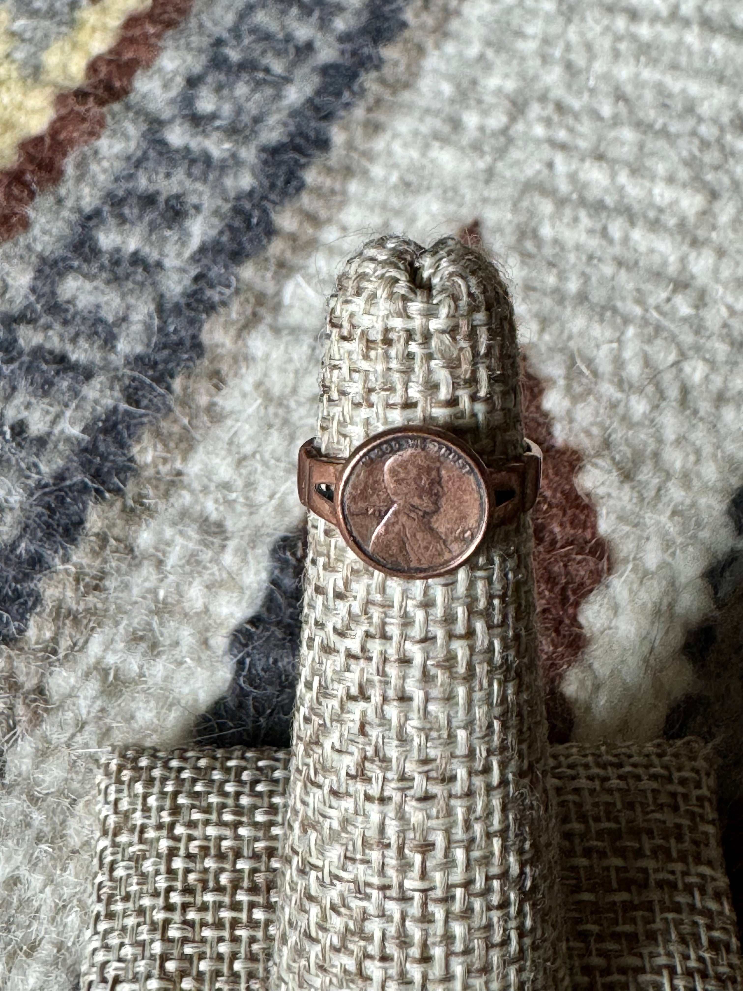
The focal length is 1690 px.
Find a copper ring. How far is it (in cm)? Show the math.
Location: (416, 498)
Edges: (299, 496), (535, 500)
Size in pixels = √((535 - 299)² + (500 - 496)²) = 236 px
Physical size ≈ 2.0 cm
Depth = focal length × physical size / size in pixels = 1690 × 2.0 / 236 = 14.3 cm
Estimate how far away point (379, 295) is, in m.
0.146
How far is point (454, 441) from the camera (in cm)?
14.2
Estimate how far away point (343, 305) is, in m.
0.149
